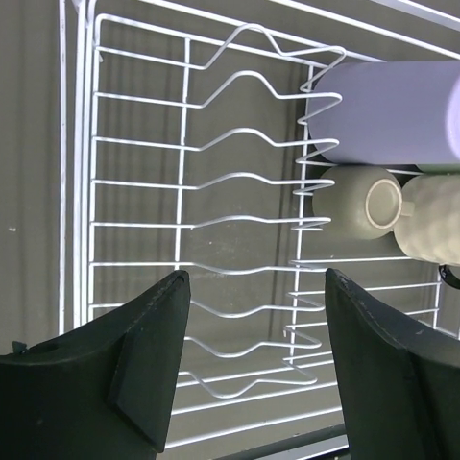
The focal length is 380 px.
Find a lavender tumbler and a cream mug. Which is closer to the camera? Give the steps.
Lavender tumbler: pixel (403, 111), depth ≈ 23.7 cm
Cream mug: pixel (362, 203), depth ≈ 29.0 cm
Depths: 23.7 < 29.0
Closer to the camera: lavender tumbler
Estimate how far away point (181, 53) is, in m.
0.289
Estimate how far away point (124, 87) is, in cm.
27.7
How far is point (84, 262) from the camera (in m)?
0.280
